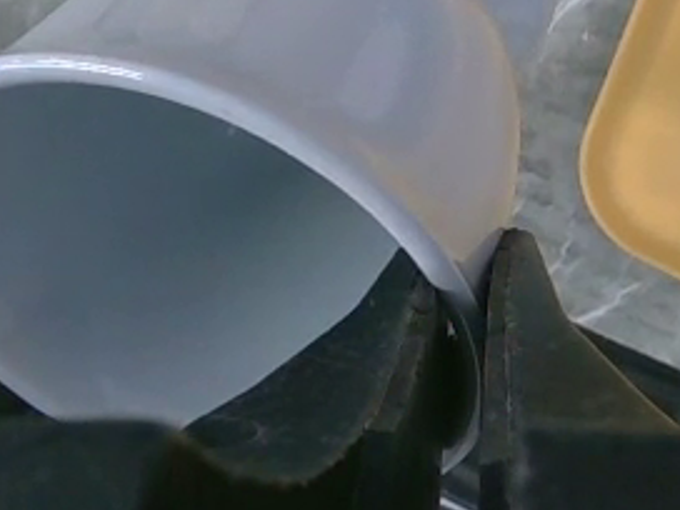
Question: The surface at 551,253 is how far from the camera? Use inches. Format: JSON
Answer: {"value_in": 14.5}

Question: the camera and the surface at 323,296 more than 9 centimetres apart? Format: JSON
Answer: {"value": true}

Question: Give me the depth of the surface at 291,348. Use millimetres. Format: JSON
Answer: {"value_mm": 174}

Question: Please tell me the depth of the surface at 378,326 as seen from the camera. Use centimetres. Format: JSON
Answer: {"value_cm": 10.5}

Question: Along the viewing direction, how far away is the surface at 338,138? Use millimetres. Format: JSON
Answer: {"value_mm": 109}

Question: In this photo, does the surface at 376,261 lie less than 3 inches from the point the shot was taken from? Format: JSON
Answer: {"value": false}

